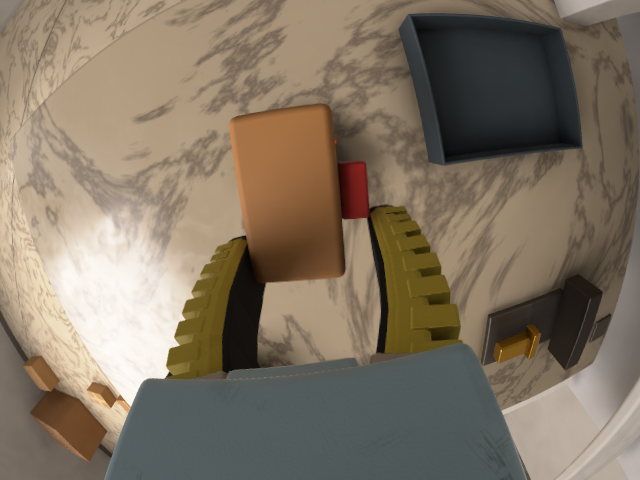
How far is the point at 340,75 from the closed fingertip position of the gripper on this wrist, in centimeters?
16.4

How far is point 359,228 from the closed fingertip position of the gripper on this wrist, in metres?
0.122

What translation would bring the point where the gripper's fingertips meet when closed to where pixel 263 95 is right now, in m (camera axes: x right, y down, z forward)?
(-0.046, -0.133, 0.075)

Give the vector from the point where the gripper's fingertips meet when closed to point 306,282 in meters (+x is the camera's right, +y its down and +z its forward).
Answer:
(-0.010, 0.038, 0.135)

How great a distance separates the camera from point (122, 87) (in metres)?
0.208

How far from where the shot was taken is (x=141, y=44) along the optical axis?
19.2 cm

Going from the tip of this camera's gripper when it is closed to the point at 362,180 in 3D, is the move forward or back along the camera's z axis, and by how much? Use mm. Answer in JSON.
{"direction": "back", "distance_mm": 22}

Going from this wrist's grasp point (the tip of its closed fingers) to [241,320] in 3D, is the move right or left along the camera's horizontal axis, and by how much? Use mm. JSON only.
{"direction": "left", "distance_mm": 26}

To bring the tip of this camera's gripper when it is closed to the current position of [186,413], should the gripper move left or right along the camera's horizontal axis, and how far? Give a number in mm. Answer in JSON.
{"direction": "left", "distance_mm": 24}

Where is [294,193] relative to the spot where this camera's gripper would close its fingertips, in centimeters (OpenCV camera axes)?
(-0.7, -2.5, -2.6)

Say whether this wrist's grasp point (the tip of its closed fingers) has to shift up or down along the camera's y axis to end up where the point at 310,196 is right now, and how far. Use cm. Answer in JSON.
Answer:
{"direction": "up", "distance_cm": 2.3}

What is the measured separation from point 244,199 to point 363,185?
0.053 meters

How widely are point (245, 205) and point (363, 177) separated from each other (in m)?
0.053

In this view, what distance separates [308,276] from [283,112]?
0.074 metres

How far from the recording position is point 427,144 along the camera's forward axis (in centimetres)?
22.0

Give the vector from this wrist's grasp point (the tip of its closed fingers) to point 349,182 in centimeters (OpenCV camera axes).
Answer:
(1.6, -3.0, -2.2)

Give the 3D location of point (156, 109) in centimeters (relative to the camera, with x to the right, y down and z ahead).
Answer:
(-16.3, -13.0, 21.8)

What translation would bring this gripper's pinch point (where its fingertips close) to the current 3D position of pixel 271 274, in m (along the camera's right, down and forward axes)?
(-0.019, 0.011, -0.013)

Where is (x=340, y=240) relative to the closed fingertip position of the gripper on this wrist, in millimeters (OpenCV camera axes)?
(13, -5, -18)

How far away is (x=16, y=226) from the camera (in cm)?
113.0
